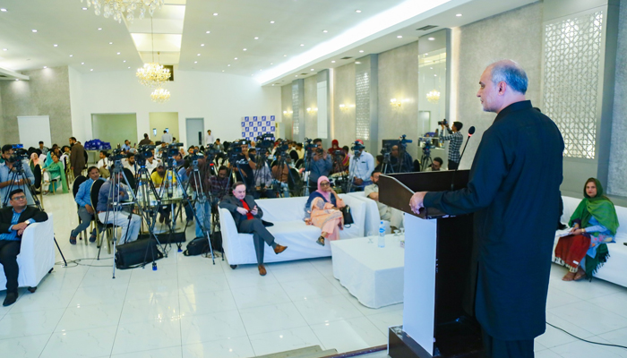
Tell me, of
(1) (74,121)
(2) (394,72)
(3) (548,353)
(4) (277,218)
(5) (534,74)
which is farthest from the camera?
(1) (74,121)

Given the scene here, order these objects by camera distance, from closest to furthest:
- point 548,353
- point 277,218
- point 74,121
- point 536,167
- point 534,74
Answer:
point 536,167
point 548,353
point 277,218
point 534,74
point 74,121

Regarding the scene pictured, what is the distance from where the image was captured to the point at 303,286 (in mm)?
4391

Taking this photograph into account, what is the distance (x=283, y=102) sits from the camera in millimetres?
22125

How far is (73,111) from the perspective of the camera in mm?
16766

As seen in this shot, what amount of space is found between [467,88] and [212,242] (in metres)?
6.15

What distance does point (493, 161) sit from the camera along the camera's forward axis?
163 centimetres

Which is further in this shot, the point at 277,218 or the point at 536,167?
the point at 277,218

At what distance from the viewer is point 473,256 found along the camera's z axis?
6.15ft

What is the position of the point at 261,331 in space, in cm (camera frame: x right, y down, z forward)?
(-43, 124, 341)

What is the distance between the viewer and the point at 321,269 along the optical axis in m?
4.92

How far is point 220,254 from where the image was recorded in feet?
17.9

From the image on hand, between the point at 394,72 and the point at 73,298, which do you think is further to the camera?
the point at 394,72

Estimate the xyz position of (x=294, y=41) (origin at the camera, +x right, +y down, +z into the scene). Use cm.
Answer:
(-59, -418, 1274)

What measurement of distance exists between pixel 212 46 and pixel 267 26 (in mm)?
3579

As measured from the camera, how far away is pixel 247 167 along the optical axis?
287 inches

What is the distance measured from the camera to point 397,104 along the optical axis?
37.5 feet

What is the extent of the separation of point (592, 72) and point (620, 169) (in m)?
1.45

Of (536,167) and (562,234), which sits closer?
(536,167)

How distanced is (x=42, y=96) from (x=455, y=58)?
50.2 ft

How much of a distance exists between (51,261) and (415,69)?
8947 millimetres

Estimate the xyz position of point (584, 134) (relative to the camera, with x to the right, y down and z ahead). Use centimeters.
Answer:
(400, -65, 618)

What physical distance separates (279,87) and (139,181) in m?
16.2
